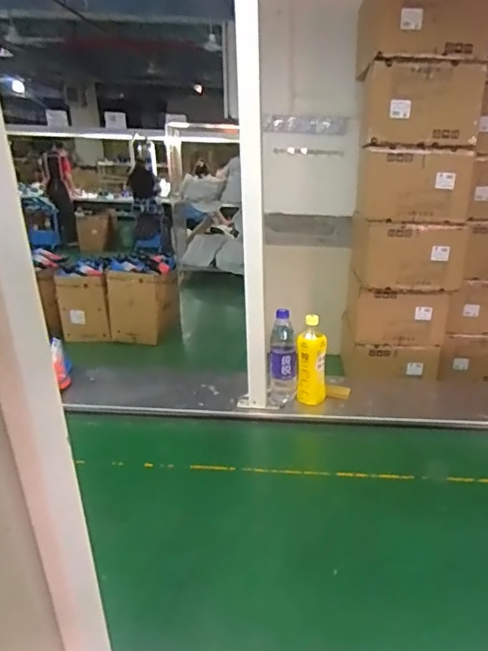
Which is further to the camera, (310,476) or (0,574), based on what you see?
(310,476)

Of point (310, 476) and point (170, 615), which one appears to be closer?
point (170, 615)

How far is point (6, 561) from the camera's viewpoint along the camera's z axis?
24.7 cm

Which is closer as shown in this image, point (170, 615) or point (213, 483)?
point (170, 615)

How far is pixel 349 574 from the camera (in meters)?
0.702

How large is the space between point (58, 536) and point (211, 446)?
862mm

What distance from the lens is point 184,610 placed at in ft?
2.183

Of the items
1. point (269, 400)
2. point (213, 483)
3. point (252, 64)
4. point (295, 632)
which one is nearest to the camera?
point (295, 632)

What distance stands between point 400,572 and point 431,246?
217.9cm

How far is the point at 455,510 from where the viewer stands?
33.34 inches

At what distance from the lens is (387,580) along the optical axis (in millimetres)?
681

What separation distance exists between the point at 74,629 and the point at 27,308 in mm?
187

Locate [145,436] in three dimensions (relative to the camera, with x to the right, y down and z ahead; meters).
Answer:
(-0.206, 0.249, 1.089)

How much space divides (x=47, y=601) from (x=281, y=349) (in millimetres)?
946

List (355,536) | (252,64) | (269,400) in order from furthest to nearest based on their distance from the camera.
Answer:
1. (269,400)
2. (252,64)
3. (355,536)

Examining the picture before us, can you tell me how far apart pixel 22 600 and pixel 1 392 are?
0.119 meters

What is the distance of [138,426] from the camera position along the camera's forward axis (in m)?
1.126

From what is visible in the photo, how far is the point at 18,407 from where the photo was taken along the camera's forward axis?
23.0 cm

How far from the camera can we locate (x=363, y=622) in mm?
636

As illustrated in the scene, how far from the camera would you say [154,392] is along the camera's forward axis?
1.273 meters

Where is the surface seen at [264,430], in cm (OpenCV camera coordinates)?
(5.3, 25.9, 117.0)

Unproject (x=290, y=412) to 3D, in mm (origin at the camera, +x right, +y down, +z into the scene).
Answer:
(115, 220, 1193)

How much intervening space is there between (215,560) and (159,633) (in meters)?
0.136
